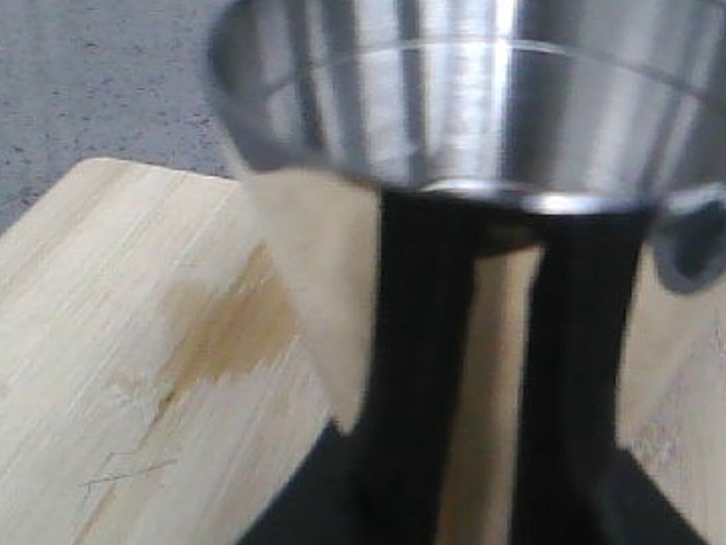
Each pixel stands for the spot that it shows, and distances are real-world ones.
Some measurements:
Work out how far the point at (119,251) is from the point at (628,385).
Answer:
Roughly 24.7 cm in a straight line.
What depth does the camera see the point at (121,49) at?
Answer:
Around 45.4 cm.
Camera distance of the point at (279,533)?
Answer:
Depth: 8.6 cm.
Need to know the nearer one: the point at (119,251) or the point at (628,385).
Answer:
The closer one is the point at (628,385).
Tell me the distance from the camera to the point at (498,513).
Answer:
The point at (498,513) sits about 8.1 cm away.
